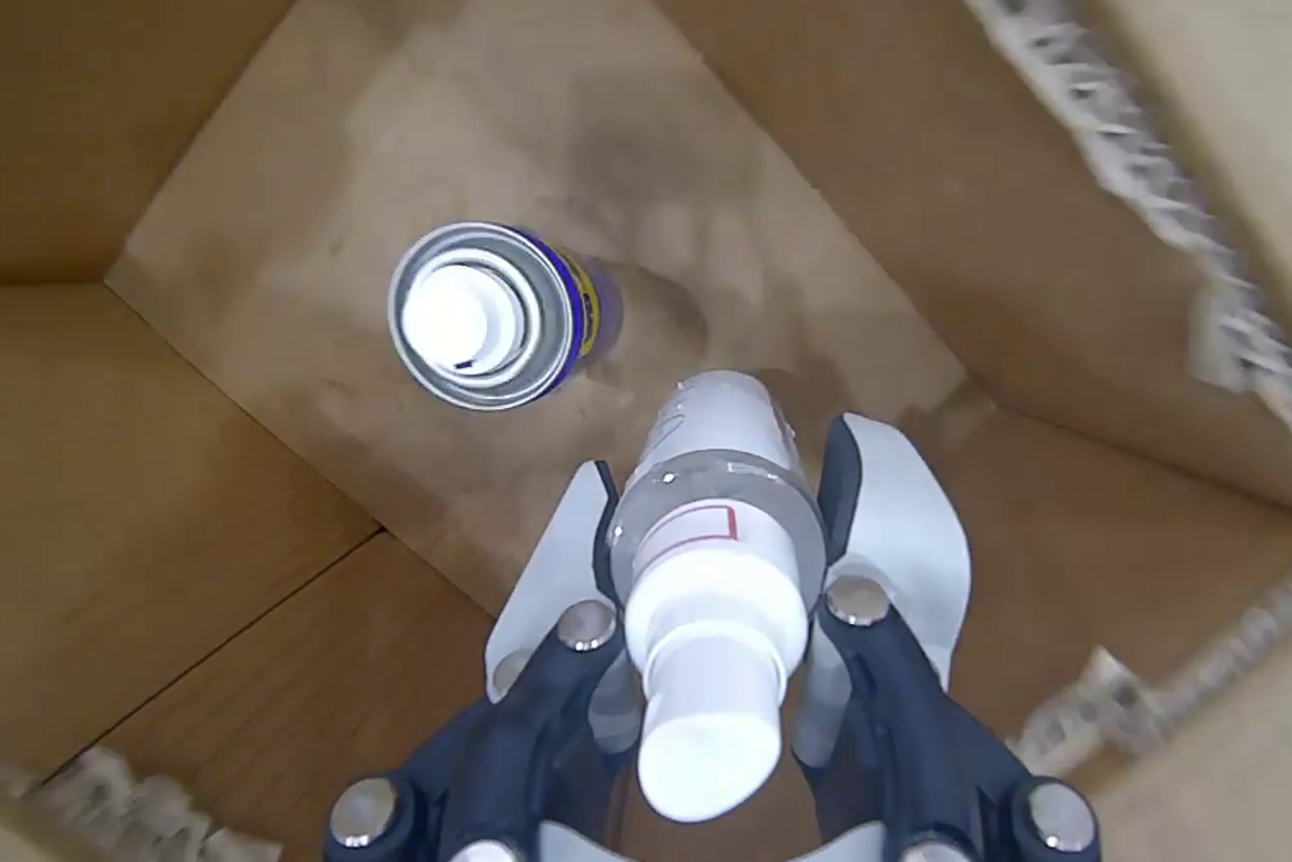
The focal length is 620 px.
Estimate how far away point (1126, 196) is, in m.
0.093
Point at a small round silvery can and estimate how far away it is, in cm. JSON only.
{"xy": [493, 315], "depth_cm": 14.2}
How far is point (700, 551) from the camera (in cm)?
8.0
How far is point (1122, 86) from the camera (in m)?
0.085
